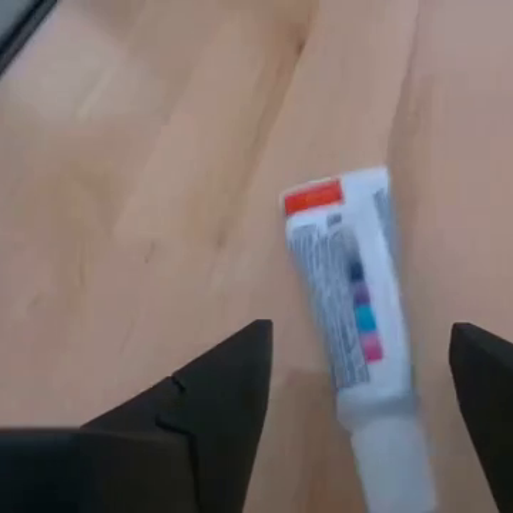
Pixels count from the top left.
Q1. Determine whether the white cap at x=389, y=441 must move left or right to become horizontally centred in the image.
A) left
B) right
A1. A

Q2. Camera directions only: what left/right, up/down and forward/back move takes the small white toothpaste tube at x=369, y=346 to the white cap at x=389, y=441?
A) 0.2 inches to the right, 1.0 inches up, 0.2 inches forward
B) 0.2 inches to the right, 1.0 inches down, 0.2 inches forward
A2. B

